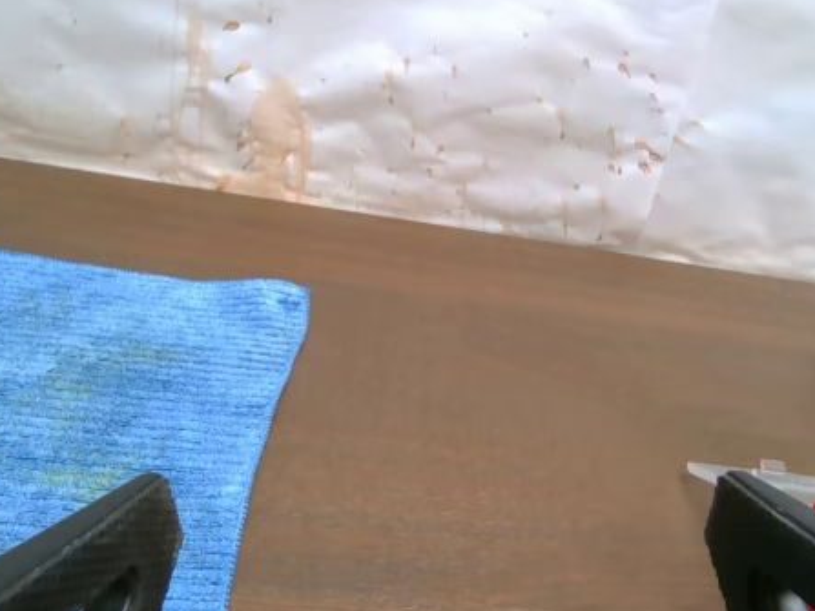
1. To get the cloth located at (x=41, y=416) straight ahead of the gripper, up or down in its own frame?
down
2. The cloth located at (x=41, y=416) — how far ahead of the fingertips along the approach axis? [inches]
about 6.5 inches
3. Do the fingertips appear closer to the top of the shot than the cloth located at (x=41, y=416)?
no
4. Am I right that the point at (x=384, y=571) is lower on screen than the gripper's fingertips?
yes
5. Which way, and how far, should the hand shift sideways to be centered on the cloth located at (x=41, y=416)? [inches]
left 8.5 inches
